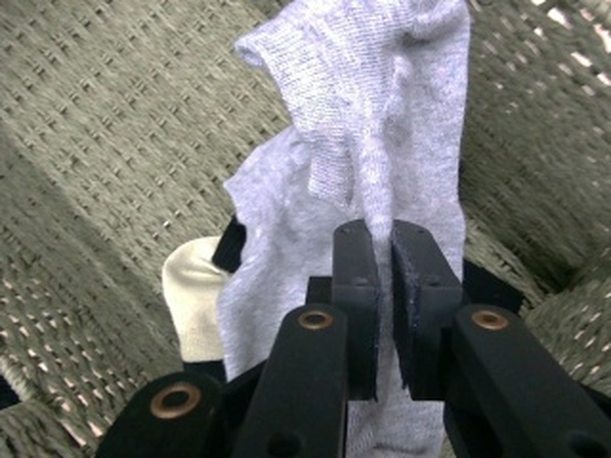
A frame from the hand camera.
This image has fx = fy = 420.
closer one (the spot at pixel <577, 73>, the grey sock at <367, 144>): the grey sock at <367, 144>
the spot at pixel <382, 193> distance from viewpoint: 105 millimeters
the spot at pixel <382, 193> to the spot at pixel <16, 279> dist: 232 millimeters
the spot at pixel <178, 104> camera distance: 261 millimeters
